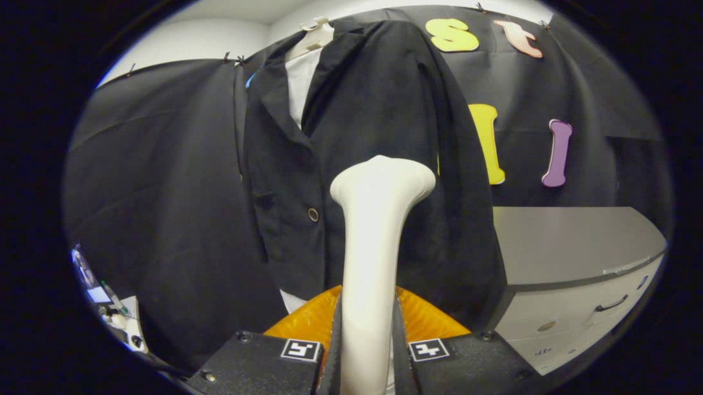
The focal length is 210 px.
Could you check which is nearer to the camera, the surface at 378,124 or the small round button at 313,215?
The surface at 378,124.
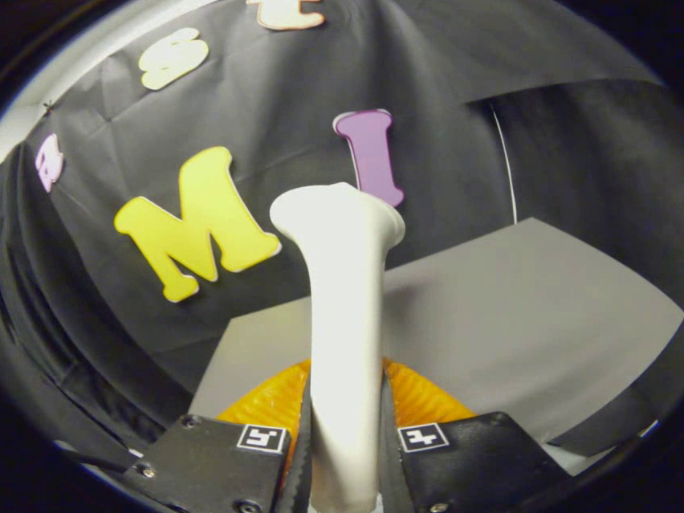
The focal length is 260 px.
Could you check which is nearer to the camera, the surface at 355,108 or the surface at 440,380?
The surface at 440,380.
